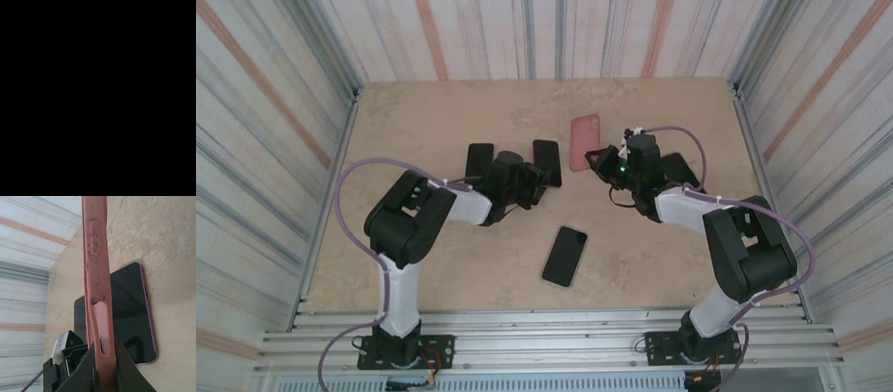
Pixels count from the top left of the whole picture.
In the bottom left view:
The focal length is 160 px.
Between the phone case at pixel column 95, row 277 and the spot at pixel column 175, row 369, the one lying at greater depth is the spot at pixel column 175, row 369.
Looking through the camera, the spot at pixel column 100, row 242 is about 73 mm away.
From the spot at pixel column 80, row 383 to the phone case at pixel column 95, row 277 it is 41 mm.
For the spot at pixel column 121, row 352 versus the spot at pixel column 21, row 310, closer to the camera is the spot at pixel column 121, row 352.
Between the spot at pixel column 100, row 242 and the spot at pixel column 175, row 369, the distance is 172 mm.
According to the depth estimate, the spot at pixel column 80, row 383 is 57 mm from the camera.
